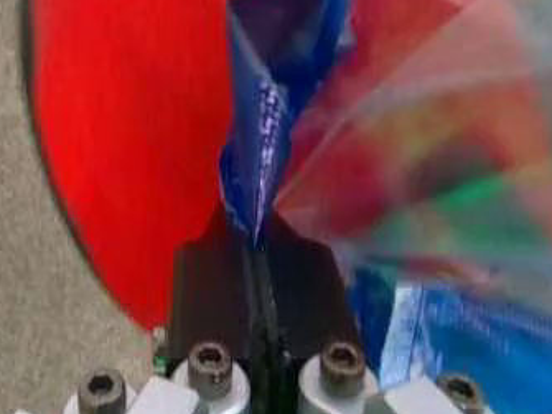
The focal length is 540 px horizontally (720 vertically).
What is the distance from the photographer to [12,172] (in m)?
0.35

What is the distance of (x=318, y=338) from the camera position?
97mm

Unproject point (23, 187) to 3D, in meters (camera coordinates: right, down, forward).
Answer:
(-0.177, -0.011, 0.356)

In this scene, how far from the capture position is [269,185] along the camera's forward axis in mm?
112

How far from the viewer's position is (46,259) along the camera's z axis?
355 millimetres

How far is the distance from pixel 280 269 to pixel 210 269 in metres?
0.01

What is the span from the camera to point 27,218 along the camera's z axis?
1.153ft

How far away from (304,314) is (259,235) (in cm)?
2.1

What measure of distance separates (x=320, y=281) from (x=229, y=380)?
0.03 metres

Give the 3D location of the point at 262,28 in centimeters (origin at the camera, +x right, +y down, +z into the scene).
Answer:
(-0.3, -2.7, 11.2)

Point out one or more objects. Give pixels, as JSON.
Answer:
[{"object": "garbage bag", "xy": [274, 94]}]

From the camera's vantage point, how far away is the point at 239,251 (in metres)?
0.12

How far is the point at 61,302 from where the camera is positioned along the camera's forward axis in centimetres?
35.5

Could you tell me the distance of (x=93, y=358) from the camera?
1.182 ft
